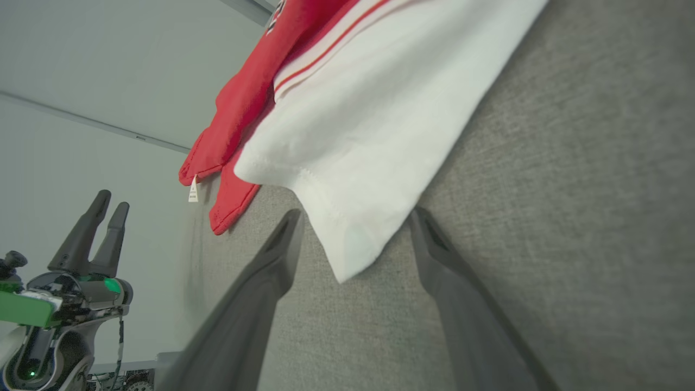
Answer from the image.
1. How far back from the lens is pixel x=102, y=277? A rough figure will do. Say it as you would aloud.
twenty-four centimetres
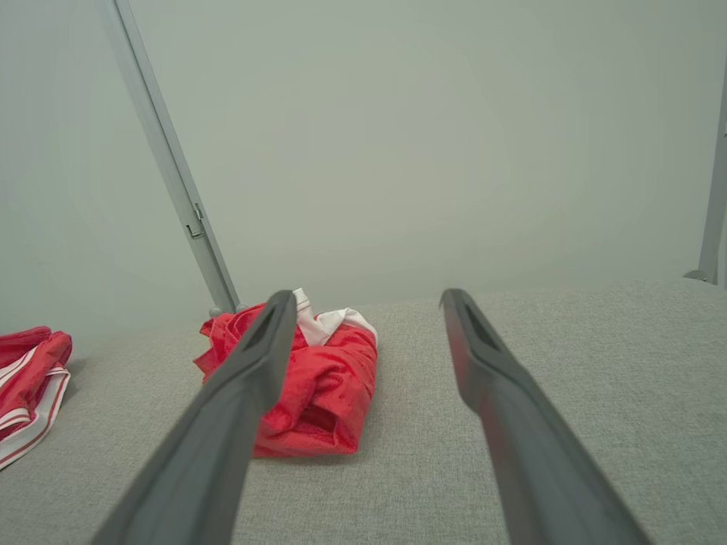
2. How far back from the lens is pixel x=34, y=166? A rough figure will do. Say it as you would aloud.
eighty centimetres
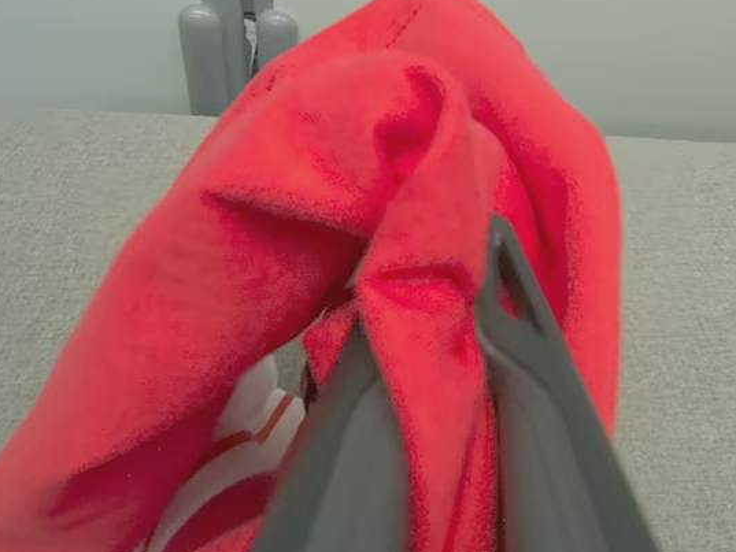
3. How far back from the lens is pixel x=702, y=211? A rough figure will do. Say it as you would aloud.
thirty-three centimetres
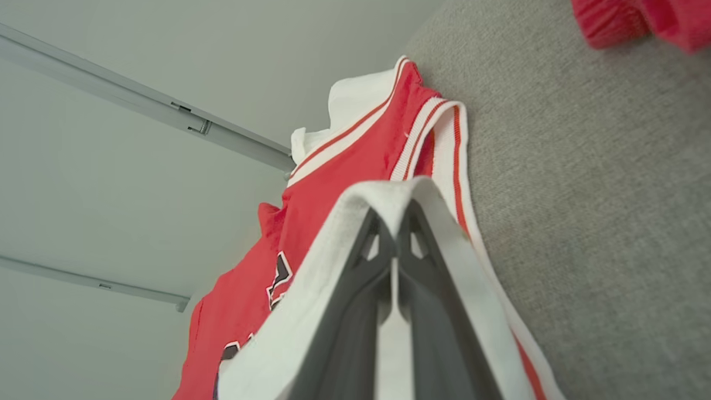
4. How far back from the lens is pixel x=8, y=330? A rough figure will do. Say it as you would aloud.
one hundred fourteen centimetres
